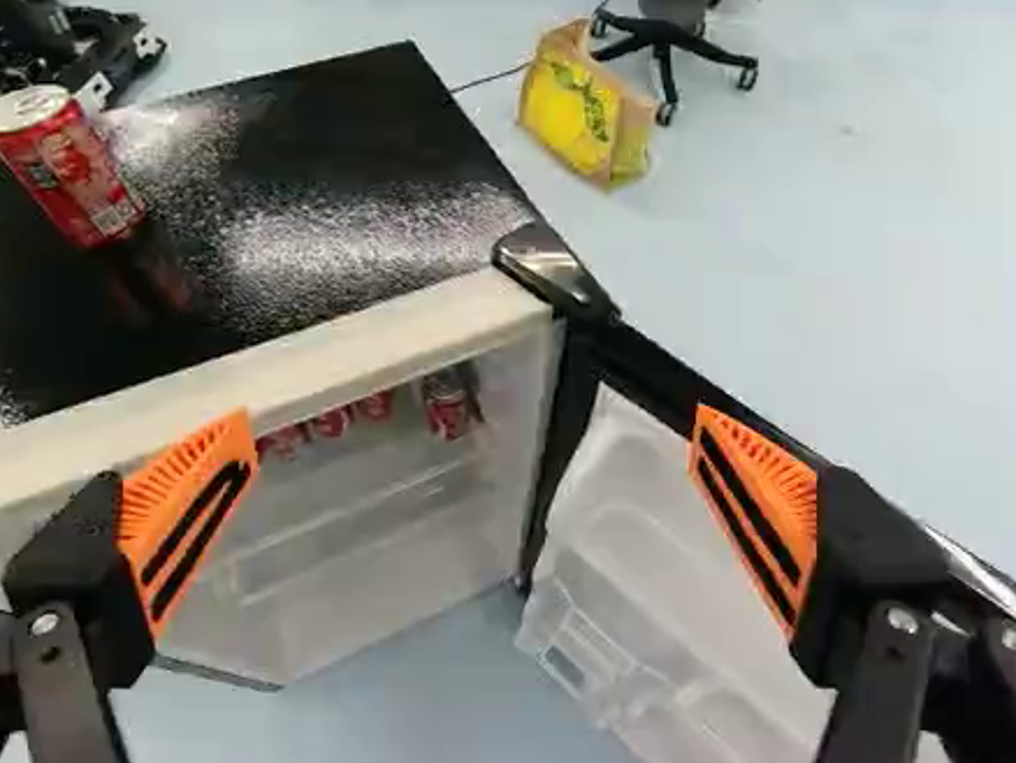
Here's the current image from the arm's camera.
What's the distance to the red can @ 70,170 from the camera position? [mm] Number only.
368
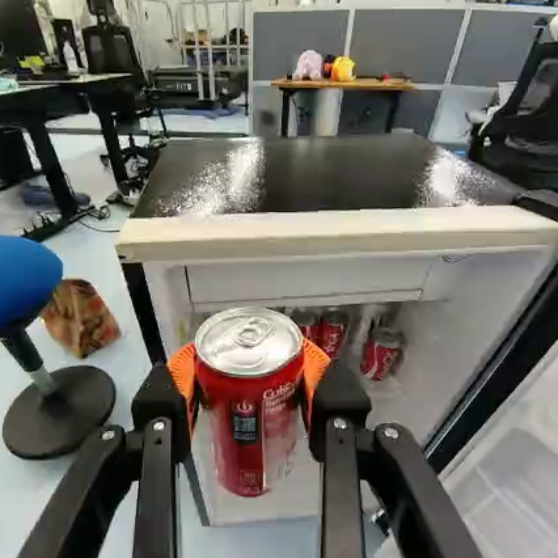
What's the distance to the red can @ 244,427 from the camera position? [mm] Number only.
163
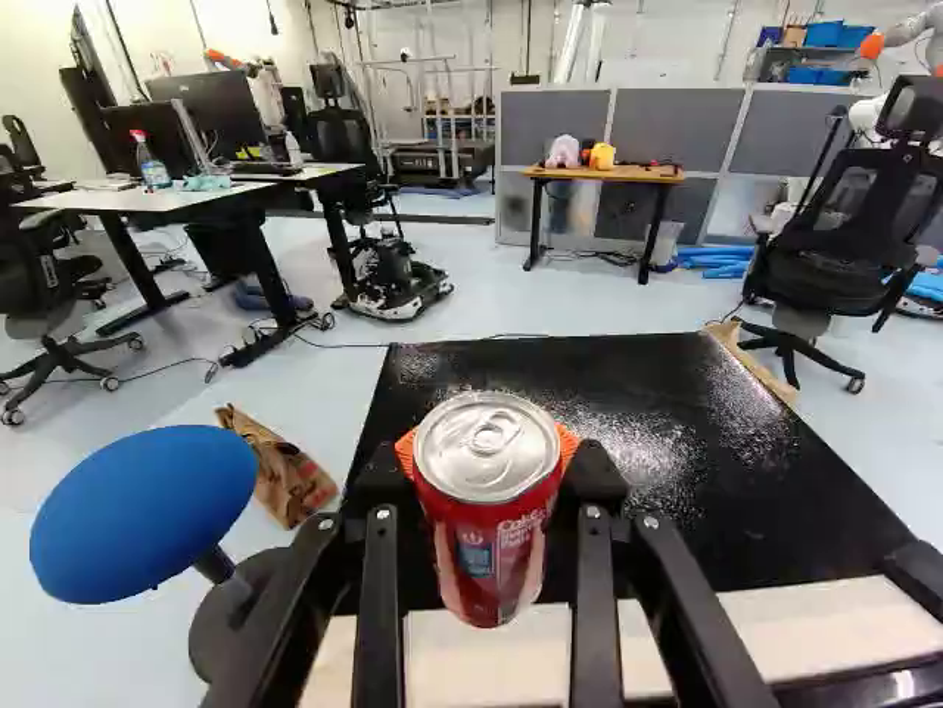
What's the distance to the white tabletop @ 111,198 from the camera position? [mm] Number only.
1522
